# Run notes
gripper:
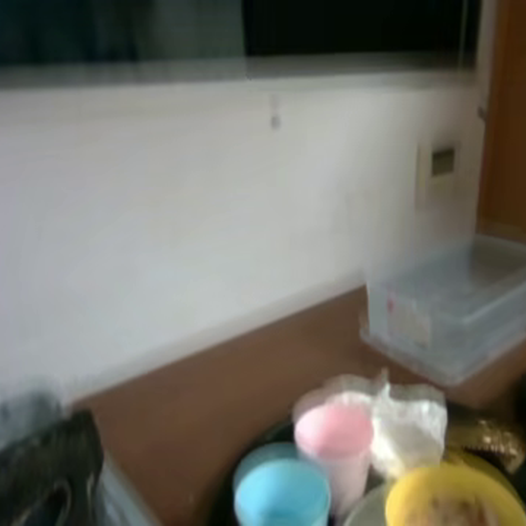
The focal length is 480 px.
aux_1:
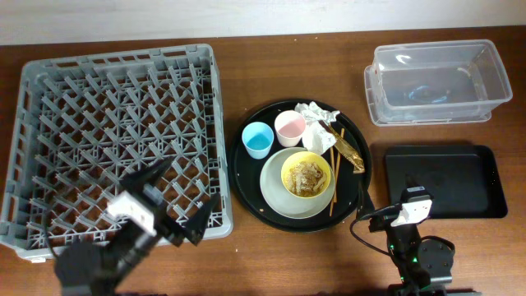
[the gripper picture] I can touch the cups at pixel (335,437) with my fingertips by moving 0 mm right, 292 mm down and 278 mm forward.
